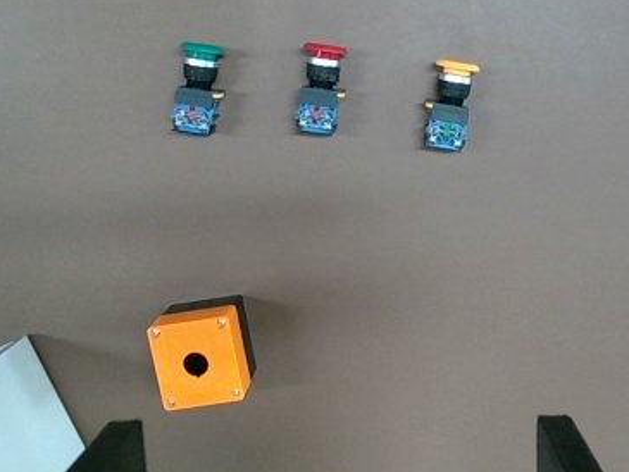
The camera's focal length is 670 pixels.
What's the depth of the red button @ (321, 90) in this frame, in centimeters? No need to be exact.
57
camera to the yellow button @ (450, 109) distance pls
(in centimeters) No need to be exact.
56
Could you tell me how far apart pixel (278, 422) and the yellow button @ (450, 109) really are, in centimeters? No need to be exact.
35
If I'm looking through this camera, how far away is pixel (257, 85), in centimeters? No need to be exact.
60
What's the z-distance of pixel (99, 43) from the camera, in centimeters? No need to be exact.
61
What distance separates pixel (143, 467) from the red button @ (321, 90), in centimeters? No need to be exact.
45
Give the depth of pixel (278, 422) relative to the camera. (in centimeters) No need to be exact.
67
